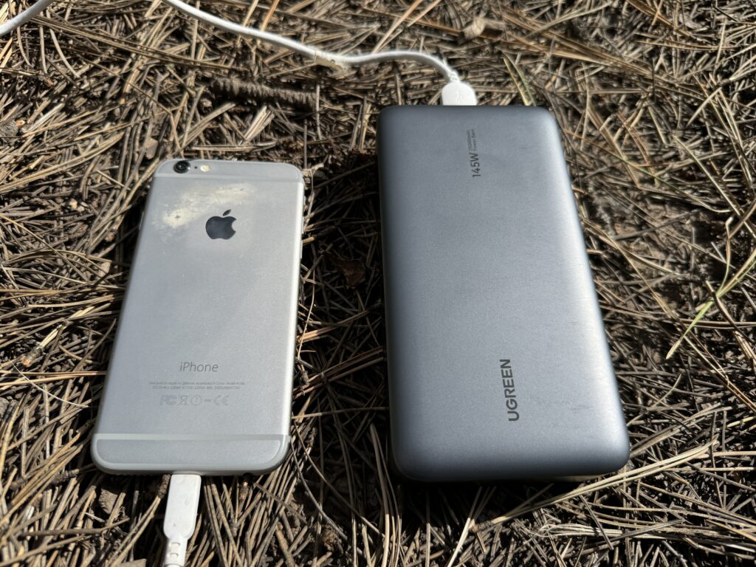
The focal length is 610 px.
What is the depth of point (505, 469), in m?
0.208
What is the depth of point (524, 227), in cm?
24.8
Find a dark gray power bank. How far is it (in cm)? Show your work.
Position in the image: (490, 303)
Endpoints: (453, 108), (523, 475)
Apparent size = √((523 − 453)² + (475 − 108)²) = 374 px
Real size ≈ 14.2 cm
Depth = focal length × real size / apparent size = 610 × 14.2 / 374 = 23.2 cm
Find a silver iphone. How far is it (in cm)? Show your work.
Position in the image: (207, 325)
Endpoints: (178, 470), (241, 162)
Apparent size = √((241 − 178)² + (470 − 162)²) = 314 px
Real size ≈ 12.3 cm
Depth = focal length × real size / apparent size = 610 × 12.3 / 314 = 23.9 cm
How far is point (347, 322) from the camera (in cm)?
25.5
